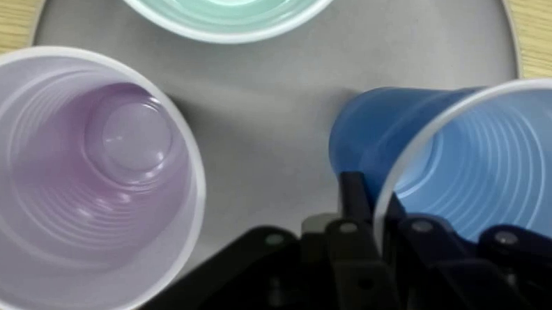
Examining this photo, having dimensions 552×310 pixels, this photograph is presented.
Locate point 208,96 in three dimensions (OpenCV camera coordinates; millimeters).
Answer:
(-38, -33, 284)

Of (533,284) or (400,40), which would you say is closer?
(533,284)

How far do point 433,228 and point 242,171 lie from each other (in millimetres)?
177

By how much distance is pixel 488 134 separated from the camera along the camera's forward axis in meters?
0.22

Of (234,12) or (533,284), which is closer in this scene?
(533,284)

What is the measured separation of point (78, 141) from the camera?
0.27m

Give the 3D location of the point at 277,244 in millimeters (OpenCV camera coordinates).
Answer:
(0, 21, 118)

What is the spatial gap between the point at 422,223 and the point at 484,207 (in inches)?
3.90

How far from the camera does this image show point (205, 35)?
6.20 inches

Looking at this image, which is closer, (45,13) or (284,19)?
(284,19)

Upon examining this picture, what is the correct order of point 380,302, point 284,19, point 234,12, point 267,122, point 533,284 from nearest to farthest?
1. point 380,302
2. point 533,284
3. point 284,19
4. point 234,12
5. point 267,122

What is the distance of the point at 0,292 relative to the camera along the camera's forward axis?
0.561 ft

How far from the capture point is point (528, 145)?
195mm

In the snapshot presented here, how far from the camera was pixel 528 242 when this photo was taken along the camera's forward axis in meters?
0.12

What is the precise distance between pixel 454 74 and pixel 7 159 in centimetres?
23.4

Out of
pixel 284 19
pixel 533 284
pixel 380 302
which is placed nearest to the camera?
pixel 380 302

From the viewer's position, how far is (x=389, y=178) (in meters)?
0.14

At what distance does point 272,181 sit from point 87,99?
0.364 feet

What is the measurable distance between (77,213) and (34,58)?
100 millimetres

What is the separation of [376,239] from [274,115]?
16.4 cm

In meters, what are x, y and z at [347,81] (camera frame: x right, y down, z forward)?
(0.040, -0.042, 0.290)

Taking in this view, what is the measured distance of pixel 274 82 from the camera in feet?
0.94

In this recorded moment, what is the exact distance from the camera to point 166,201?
26.7cm
